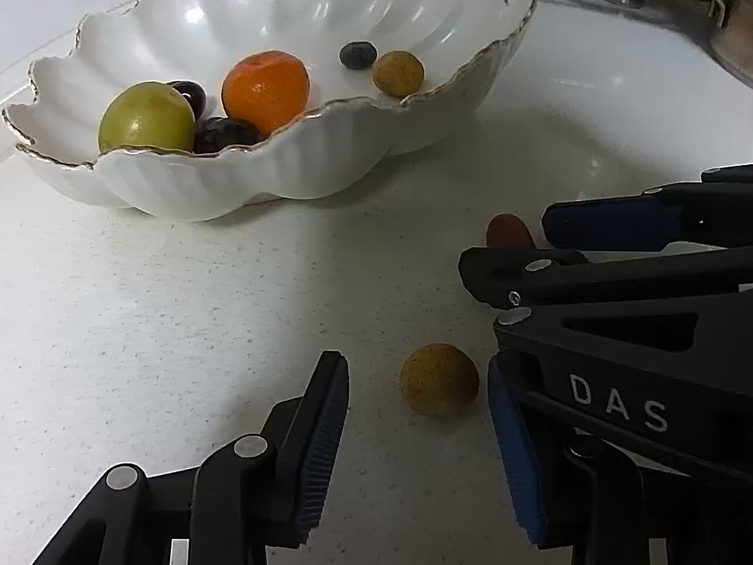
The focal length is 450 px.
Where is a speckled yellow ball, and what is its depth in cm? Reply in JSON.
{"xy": [440, 377], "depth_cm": 12.3}
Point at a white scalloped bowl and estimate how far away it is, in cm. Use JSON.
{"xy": [303, 2], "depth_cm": 29.6}
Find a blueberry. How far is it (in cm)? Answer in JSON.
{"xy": [359, 55], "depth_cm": 25.1}
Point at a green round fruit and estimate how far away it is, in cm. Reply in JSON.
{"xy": [150, 114], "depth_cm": 16.2}
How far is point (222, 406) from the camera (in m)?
0.134
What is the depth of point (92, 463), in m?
0.114
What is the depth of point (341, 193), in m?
0.199
